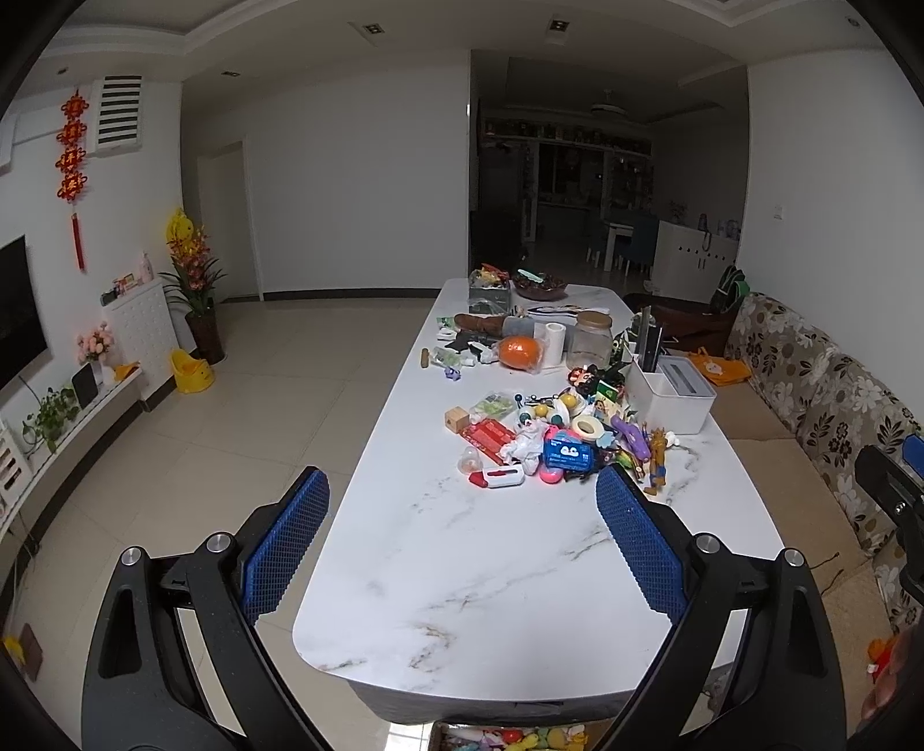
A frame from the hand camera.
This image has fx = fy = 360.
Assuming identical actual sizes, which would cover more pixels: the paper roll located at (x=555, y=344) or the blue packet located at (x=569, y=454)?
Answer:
the blue packet
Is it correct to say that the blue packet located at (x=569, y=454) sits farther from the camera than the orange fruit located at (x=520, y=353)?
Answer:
no
